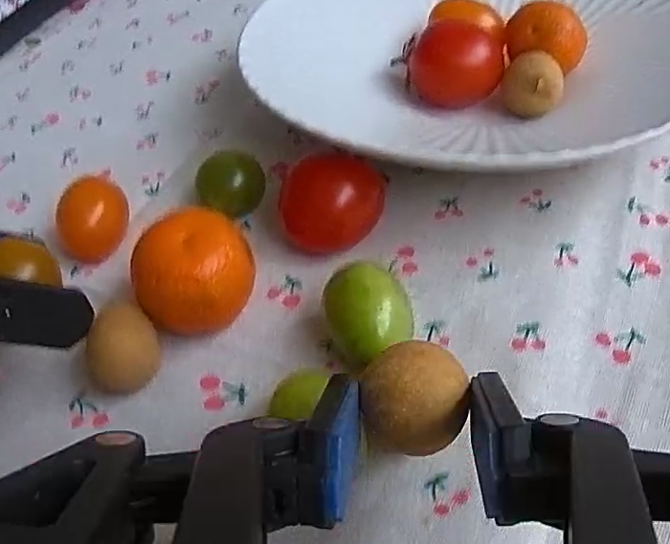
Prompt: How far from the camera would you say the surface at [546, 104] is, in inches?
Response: 10.8

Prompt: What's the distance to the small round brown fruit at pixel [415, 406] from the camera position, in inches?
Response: 5.3

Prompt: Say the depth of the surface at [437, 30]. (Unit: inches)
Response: 11.2

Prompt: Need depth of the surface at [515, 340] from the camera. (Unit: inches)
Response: 8.5

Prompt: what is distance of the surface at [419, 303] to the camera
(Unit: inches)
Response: 9.2

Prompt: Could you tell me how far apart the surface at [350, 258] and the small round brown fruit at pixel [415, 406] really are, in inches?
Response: 4.8

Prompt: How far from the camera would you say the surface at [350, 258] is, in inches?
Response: 10.0

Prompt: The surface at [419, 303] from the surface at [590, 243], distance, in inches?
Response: 2.6

